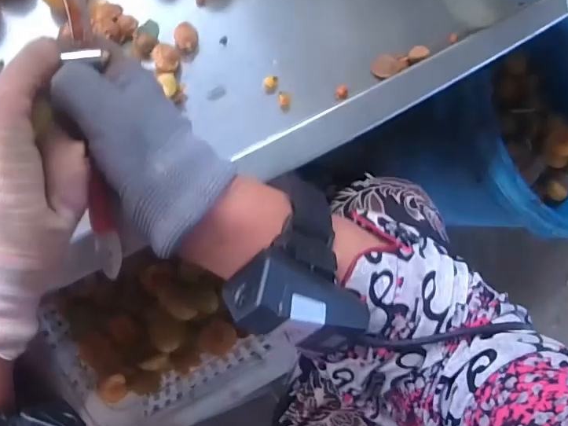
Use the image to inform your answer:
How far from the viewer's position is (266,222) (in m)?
0.238

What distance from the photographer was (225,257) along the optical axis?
0.245 metres

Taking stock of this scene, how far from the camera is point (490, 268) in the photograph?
0.909 metres

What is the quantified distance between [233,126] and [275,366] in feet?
0.880

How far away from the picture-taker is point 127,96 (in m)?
0.210

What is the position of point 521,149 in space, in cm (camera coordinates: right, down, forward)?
(35.3, -8.3, 64.3)

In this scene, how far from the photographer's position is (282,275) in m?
0.208

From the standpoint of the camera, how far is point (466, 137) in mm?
523

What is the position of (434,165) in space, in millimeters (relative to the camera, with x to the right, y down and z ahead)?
(195, -57, 596)

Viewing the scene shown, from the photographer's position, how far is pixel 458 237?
88.8 cm

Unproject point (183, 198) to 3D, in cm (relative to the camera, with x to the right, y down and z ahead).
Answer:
(-4.6, -0.6, 21.7)

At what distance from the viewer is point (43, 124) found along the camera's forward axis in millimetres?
203

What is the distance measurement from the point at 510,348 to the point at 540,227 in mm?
310

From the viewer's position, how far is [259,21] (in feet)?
1.281
